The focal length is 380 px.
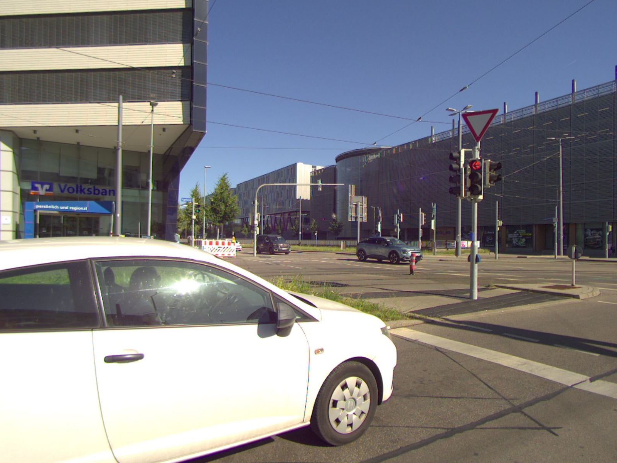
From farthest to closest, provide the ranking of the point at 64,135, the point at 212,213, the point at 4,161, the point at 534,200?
1. the point at 534,200
2. the point at 212,213
3. the point at 64,135
4. the point at 4,161

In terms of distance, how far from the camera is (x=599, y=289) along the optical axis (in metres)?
10.8

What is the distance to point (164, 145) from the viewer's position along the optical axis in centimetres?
3081

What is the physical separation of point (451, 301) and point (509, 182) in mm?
67273

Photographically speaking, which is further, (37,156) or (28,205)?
(37,156)

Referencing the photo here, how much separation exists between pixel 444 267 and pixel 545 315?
1070cm

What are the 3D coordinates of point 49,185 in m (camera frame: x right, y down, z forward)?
(-20.23, -3.45, 28.71)

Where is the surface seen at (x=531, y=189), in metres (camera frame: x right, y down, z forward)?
(36.27, -6.64, 63.92)

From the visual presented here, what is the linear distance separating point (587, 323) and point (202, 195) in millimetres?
37117

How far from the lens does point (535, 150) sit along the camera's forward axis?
63.6 metres

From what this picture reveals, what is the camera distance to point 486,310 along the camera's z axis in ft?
25.1

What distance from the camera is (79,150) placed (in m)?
30.1

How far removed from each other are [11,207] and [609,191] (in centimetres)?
6972

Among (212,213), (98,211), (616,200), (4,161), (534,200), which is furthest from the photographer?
(534,200)

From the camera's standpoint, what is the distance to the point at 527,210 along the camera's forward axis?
64.6 m

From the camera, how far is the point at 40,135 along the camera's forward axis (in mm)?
27796

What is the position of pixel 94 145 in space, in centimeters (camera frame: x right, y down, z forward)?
(-1780, -687, 3075)

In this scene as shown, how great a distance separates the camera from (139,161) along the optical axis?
32.4 metres

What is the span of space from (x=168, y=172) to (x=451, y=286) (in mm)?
25776

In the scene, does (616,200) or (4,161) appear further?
(616,200)

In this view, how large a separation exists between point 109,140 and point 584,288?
3085cm

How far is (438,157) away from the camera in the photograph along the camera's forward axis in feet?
263

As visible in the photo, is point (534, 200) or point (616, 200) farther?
point (534, 200)
